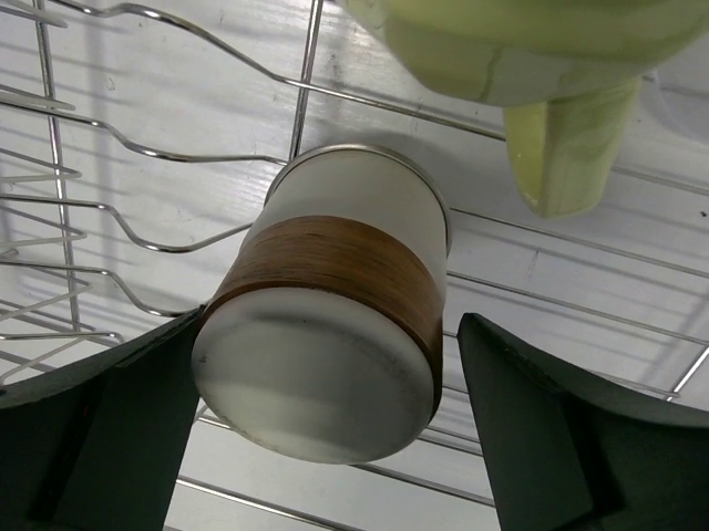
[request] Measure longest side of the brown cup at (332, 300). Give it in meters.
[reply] 0.104
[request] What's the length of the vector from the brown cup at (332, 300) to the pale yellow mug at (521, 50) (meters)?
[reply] 0.060
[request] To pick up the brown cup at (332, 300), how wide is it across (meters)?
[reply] 0.059
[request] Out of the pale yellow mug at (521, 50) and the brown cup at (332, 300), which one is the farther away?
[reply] brown cup
